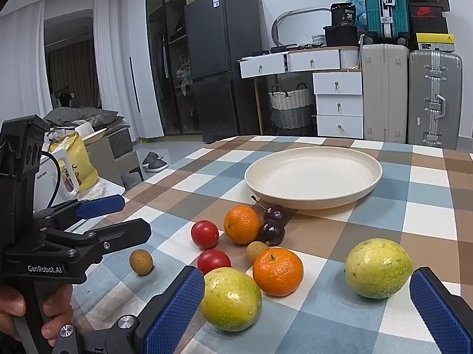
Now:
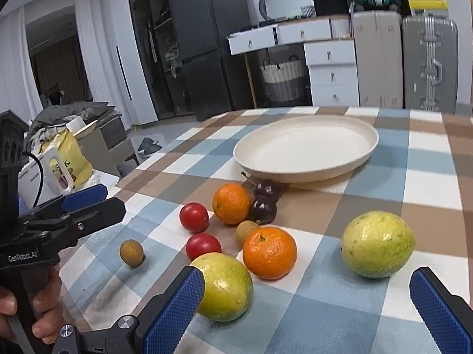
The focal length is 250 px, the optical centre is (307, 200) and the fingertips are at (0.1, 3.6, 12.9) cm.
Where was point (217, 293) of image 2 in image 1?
[230, 303]
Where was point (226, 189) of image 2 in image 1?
[238, 211]
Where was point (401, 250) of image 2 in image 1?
[399, 273]
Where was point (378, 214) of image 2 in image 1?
[380, 241]
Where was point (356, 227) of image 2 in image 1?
[359, 252]
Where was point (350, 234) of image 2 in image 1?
[354, 258]
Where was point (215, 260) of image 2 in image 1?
[230, 273]
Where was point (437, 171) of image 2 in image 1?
[436, 204]
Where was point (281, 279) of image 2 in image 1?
[287, 297]
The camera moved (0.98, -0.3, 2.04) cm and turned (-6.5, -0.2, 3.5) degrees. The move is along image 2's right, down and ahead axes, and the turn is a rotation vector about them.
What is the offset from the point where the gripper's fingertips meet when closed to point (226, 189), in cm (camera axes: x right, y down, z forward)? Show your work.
Same point in image 1: (238, 211)
Lens distortion: too large to triangulate
Depth by eye: about 26.1 cm
Right of the camera: about -8.9 cm
Down from the camera: about -1.1 cm
From the fingertips = (right, down, depth) - fingertips = (-8.9, -1.1, 26.1) - (0.1, 3.6, 12.9) = (-9.0, -4.7, 13.2) cm
Is that point where the fingertips would close? no
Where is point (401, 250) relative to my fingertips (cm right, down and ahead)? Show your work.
Same point in image 1: (399, 273)
Lens distortion: too large to triangulate
Depth by eye: about 16.8 cm
Right of the camera: about 6.7 cm
Down from the camera: about 3.6 cm
From the fingertips = (right, down, depth) - fingertips = (6.7, 3.6, 16.8) - (0.1, 3.6, 12.9) = (6.6, 0.0, 3.9) cm
Is that point where the fingertips would close? no
